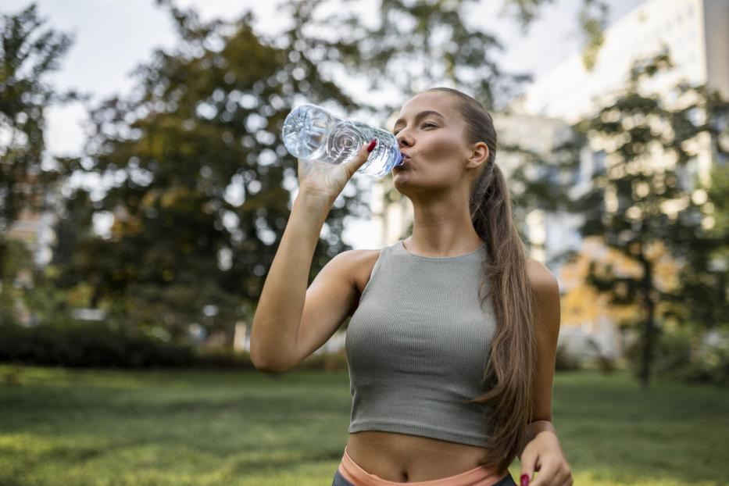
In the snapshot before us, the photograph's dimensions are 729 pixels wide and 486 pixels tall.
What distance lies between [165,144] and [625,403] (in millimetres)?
13290

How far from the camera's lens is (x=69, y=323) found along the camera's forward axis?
2258 cm

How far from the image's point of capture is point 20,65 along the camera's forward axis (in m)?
4.42

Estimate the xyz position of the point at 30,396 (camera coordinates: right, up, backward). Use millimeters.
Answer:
(-6187, -2847, -11453)

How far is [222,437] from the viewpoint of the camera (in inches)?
319

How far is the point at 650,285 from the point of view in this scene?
17.7 meters

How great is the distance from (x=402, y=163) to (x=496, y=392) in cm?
77

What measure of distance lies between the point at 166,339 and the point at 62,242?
15.4 m

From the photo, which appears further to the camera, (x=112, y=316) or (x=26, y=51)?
(x=112, y=316)

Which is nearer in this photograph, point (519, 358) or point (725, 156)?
point (519, 358)

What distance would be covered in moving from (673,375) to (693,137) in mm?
11374

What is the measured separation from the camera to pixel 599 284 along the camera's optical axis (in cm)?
1802

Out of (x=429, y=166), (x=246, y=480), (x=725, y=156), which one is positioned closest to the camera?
(x=429, y=166)

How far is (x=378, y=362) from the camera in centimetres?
179

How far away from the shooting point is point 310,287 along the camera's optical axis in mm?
1965

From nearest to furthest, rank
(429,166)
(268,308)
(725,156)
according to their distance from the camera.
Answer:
(268,308), (429,166), (725,156)

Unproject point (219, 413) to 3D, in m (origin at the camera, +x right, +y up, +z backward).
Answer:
(-2.47, -2.92, -10.55)

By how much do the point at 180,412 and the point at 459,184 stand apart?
9702mm

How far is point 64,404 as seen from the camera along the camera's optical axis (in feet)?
35.2

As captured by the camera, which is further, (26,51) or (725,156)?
(725,156)

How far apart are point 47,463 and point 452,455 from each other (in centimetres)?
570

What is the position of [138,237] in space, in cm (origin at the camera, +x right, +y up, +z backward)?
(-746, 17, -2039)

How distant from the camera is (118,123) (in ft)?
60.3
